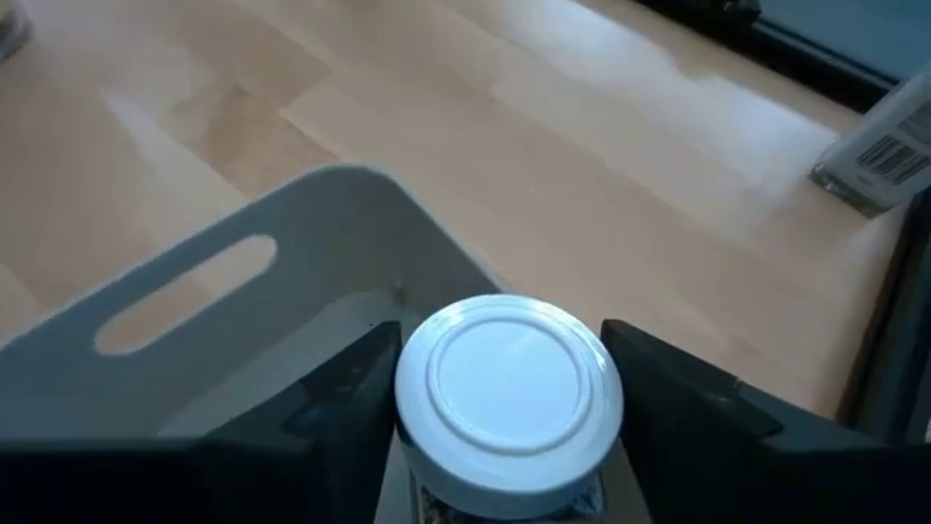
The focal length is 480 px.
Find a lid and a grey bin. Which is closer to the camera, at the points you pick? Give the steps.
Lid: at (509, 393), depth ≈ 8.8 cm
Grey bin: at (370, 267), depth ≈ 19.1 cm
Compare the depths: 8.8 < 19.1
Closer to the camera: lid
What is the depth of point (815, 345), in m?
0.221
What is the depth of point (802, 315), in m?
0.229
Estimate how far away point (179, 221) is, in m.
0.249
